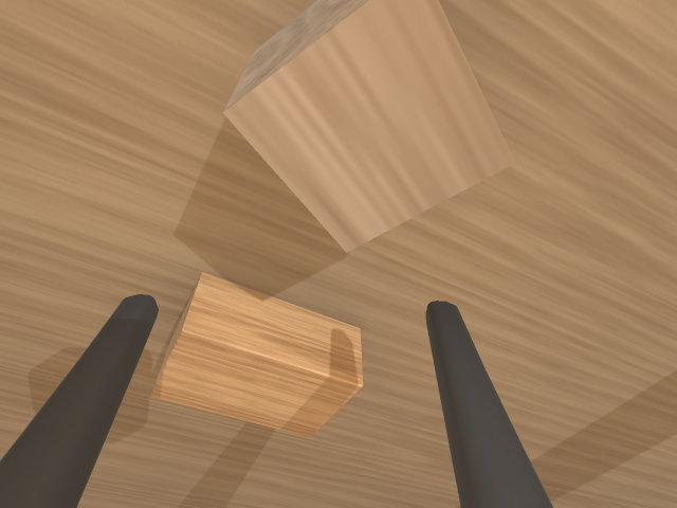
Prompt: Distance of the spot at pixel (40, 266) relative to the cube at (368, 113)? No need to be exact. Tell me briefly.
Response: The distance is about 128 millimeters.

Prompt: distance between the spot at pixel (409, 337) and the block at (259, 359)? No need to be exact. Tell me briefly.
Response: Close to 61 millimeters.

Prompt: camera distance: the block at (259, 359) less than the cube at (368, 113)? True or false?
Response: False

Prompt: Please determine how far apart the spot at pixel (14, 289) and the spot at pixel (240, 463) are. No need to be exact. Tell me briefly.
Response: Approximately 144 millimeters.

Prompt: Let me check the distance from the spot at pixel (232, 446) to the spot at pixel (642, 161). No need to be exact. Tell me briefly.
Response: My estimate is 212 millimeters.

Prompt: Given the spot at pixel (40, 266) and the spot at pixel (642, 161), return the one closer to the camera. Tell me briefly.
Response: The spot at pixel (642, 161) is the nearer one.

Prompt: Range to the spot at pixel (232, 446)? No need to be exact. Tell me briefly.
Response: The spot at pixel (232, 446) sits about 221 millimeters away.

